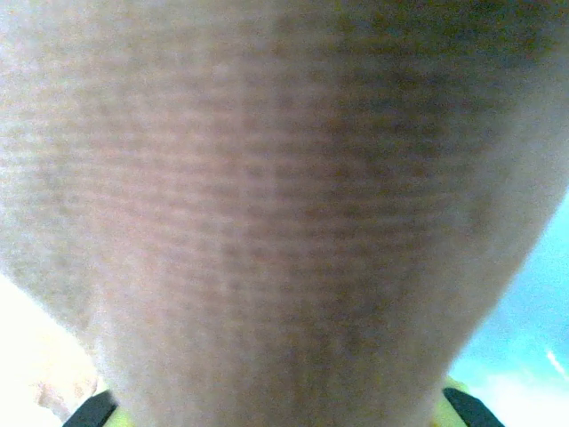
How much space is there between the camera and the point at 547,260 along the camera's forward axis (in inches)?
3.49

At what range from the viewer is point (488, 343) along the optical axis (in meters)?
0.101

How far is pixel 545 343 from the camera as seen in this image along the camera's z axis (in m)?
0.093

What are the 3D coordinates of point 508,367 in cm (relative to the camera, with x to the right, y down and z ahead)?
(6.4, 4.3, 10.0)

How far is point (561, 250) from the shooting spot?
87 millimetres

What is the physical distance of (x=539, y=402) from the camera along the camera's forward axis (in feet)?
0.319

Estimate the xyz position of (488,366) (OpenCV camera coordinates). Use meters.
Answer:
(0.060, 0.044, 0.102)

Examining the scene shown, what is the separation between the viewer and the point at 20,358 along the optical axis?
331 millimetres

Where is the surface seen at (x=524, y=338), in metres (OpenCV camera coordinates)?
(0.066, 0.034, 0.096)

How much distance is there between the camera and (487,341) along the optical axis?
0.101 m

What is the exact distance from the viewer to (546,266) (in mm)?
89

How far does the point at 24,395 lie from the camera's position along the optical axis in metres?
0.338
